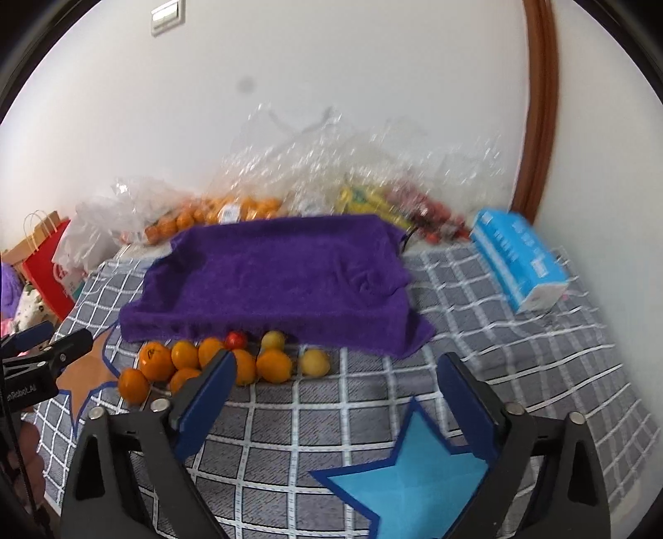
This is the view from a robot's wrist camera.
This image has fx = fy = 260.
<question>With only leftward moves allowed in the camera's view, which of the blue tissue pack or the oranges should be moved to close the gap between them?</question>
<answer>the blue tissue pack</answer>
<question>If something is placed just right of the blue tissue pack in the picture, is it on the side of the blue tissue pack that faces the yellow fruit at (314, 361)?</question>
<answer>no</answer>
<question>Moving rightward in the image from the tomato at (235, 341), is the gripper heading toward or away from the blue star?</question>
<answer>toward</answer>
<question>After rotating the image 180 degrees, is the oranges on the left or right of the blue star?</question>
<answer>right</answer>
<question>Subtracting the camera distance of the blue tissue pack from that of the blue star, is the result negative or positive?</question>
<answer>negative</answer>
